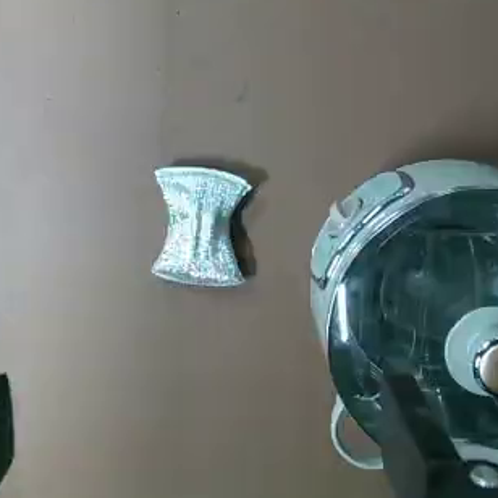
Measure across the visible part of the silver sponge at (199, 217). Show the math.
True size ~ 11.6 cm
Endpoints: (194, 284), (204, 169)
Apparent size = sqrt((204 - 194)**2 + (284 - 169)**2) = 115 px
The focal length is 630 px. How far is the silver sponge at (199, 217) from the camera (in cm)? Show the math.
Depth = focal length * true size / apparent size = 630 * 11.6 / 115 = 63.5 cm
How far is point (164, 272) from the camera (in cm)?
62.7
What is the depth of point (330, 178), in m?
0.611
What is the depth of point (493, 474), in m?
0.095
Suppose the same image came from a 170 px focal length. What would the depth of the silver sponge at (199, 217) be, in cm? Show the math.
Depth = focal length * true size / apparent size = 170 * 11.6 / 115 = 17.1 cm
